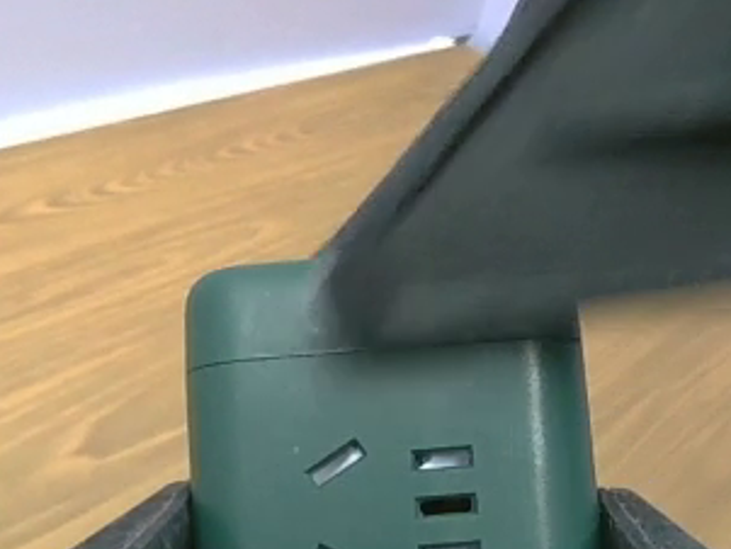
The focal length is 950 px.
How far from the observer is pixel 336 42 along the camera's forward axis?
0.821m

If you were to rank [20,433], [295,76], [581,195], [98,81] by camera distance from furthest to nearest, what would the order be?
[295,76] → [98,81] → [20,433] → [581,195]

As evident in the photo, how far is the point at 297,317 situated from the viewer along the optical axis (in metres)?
0.130

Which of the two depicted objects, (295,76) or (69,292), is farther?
(295,76)

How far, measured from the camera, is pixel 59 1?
0.622 m

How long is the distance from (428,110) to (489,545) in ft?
2.291

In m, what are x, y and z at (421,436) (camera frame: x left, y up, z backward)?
(-0.007, -0.021, -0.124)

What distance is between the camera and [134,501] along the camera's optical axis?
1.420ft

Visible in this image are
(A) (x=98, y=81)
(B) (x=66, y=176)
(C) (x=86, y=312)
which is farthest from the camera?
(A) (x=98, y=81)

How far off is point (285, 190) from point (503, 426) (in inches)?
21.32

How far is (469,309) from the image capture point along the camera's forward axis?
0.400 ft

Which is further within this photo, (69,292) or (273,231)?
(273,231)

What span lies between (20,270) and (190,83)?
244mm

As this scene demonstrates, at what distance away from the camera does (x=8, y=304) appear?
0.515 metres

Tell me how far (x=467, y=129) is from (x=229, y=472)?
5.4 cm

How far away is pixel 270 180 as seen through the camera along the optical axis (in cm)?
66.2

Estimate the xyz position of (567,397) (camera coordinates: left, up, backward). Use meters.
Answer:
(-0.027, -0.017, -0.126)

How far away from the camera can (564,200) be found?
0.121 m

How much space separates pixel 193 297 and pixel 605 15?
6.6 centimetres

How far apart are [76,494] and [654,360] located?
1.188ft

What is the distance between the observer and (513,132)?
122 mm

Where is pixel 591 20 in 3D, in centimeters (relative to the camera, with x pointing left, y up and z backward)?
(-2.9, 3.2, -12.3)

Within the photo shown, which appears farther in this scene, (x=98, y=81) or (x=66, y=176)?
(x=98, y=81)
